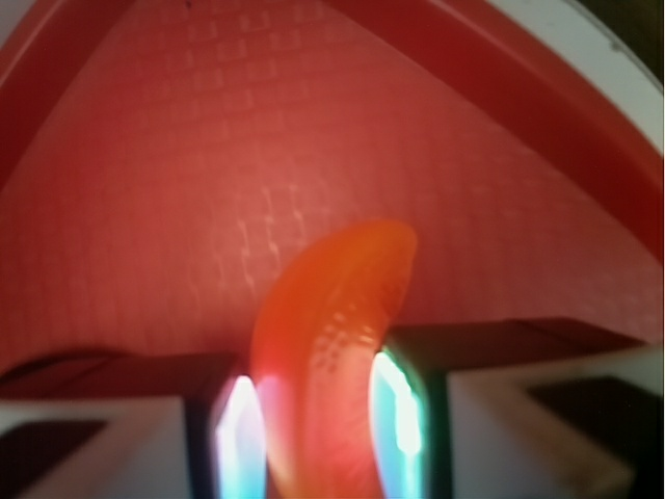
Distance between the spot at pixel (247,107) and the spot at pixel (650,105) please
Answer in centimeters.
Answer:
13.8 centimeters
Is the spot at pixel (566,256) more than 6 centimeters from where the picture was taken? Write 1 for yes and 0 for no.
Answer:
1
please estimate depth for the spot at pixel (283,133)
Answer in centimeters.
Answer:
9.9 centimeters
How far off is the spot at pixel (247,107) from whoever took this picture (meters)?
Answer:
0.100 meters
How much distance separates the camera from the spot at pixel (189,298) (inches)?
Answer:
3.9 inches
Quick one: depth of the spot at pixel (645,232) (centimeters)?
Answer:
9.6 centimeters
